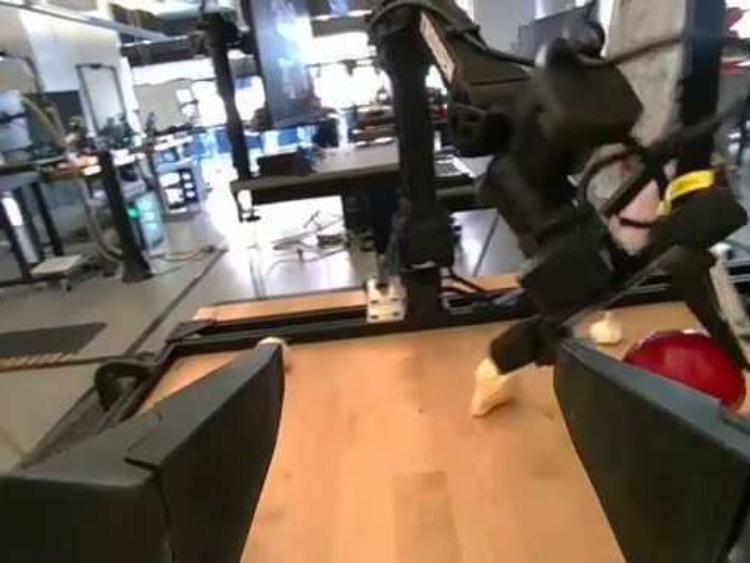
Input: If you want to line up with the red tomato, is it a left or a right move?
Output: right
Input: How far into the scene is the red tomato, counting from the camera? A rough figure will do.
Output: 12 inches
